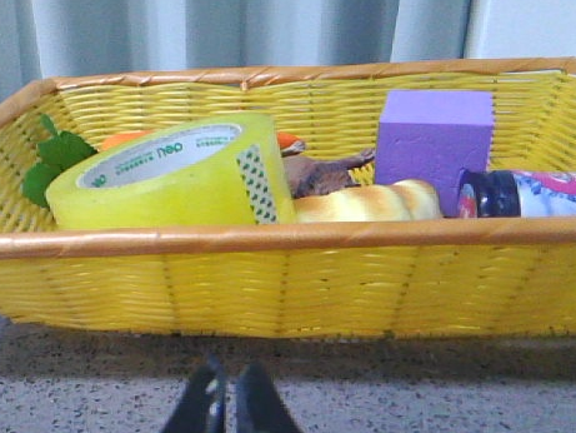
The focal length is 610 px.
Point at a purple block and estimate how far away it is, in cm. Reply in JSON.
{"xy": [432, 135], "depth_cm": 35.0}
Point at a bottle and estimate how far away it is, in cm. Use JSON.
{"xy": [545, 193], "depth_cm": 28.1}
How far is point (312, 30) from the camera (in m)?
0.629
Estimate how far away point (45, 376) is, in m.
0.254
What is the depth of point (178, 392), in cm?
24.3
